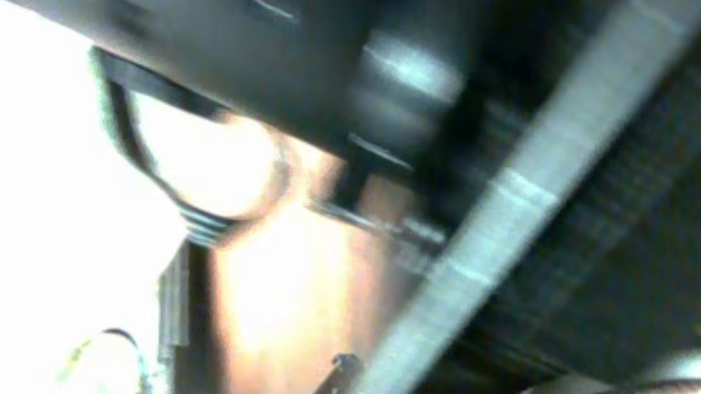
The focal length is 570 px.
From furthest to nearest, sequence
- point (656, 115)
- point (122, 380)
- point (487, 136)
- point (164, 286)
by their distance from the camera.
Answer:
1. point (164, 286)
2. point (122, 380)
3. point (487, 136)
4. point (656, 115)

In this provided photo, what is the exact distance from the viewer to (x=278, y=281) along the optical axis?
1.134 feet

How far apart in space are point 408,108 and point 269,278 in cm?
31.1

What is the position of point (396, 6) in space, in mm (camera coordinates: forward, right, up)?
(52, 4, 18)

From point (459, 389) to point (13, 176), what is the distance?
925 mm

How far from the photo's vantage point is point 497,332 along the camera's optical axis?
0.148ft

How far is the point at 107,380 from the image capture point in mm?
423

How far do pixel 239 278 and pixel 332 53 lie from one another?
0.357 meters

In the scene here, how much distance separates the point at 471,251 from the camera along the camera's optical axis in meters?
0.042

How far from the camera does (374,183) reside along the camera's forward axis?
6.4 cm

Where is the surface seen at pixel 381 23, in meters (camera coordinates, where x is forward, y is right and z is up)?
(0.053, 0.003, 0.016)

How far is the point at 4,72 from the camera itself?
0.758 metres

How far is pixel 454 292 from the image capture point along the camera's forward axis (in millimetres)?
43

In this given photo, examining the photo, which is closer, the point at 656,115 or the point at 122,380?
the point at 656,115

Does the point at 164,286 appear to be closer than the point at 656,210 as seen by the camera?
No

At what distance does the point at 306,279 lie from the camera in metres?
0.316

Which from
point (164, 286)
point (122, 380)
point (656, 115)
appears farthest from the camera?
point (164, 286)

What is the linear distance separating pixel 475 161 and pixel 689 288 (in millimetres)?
23

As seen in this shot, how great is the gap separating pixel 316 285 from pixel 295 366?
4.3cm

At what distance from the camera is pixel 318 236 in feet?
1.044

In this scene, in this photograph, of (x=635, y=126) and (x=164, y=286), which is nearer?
(x=635, y=126)

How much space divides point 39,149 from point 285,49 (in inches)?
34.49

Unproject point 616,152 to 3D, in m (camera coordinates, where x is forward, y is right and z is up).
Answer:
(0.034, 0.017, 0.003)
